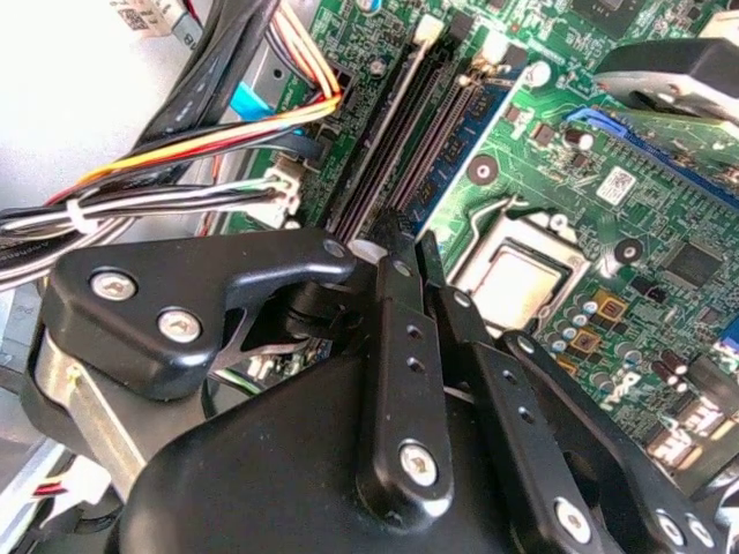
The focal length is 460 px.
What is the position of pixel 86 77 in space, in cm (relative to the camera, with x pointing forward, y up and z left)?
(17.6, 7.6, 11.0)

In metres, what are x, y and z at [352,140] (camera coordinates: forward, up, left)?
(0.172, 0.050, 0.006)

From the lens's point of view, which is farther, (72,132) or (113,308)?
(72,132)

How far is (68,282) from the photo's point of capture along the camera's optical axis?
2.77 inches

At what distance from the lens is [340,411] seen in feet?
0.257

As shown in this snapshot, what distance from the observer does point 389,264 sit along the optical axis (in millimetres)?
130

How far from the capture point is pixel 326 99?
0.137 m

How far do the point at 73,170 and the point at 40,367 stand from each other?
0.471ft

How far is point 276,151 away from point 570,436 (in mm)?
134

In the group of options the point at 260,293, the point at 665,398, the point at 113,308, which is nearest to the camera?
the point at 113,308

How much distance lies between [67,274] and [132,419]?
0.99 inches

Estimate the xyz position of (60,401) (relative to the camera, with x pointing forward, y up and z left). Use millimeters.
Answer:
(79, -22, 53)

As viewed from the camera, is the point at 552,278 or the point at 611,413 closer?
the point at 552,278

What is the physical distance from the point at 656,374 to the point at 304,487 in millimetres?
219

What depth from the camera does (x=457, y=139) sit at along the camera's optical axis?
0.516ft

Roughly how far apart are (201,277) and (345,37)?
111 mm

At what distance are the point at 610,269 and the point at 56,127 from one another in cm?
23.9

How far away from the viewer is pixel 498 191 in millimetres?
182

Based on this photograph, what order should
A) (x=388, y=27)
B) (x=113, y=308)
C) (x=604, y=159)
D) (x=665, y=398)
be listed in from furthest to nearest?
(x=665, y=398)
(x=604, y=159)
(x=388, y=27)
(x=113, y=308)

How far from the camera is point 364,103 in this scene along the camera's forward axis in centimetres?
16.6

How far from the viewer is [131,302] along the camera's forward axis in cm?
7.3

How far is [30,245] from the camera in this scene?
127mm
